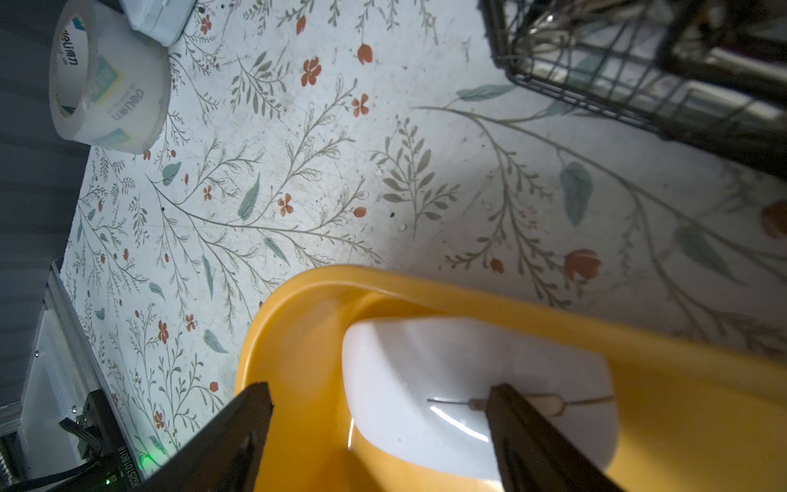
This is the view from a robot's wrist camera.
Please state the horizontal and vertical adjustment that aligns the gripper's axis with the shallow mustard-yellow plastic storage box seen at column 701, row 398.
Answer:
right 10.3cm, up 0.5cm
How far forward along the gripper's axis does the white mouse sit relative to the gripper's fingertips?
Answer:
1.7cm
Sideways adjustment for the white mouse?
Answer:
right 0.2cm
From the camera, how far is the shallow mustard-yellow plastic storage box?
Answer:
9.0cm
